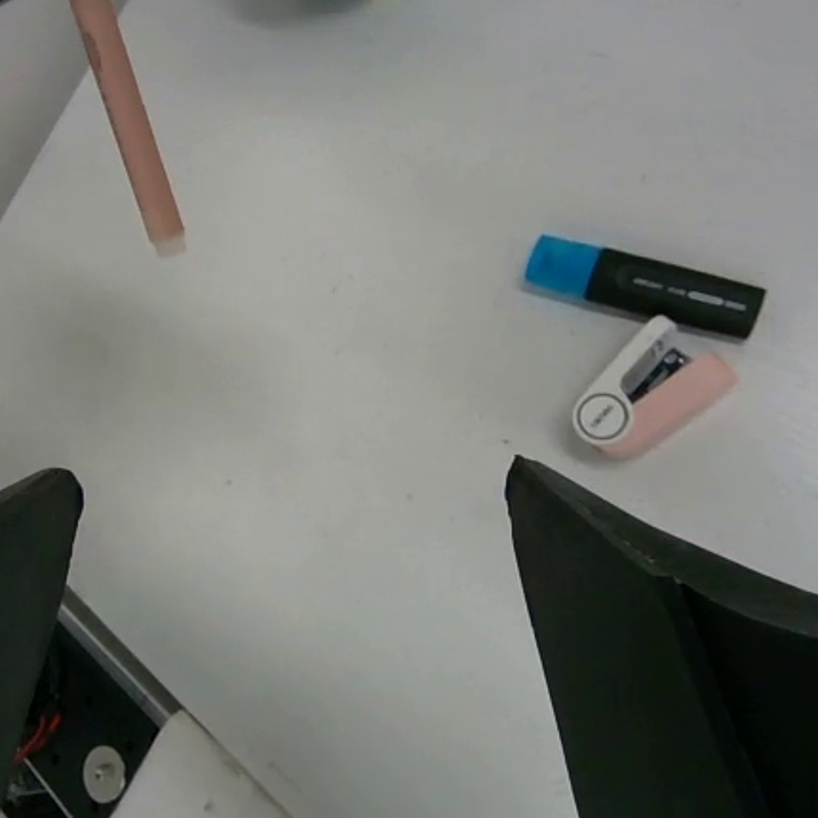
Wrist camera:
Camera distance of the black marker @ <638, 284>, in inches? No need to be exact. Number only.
14
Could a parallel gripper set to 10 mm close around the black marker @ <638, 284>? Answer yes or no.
no
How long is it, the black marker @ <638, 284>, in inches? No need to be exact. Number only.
4
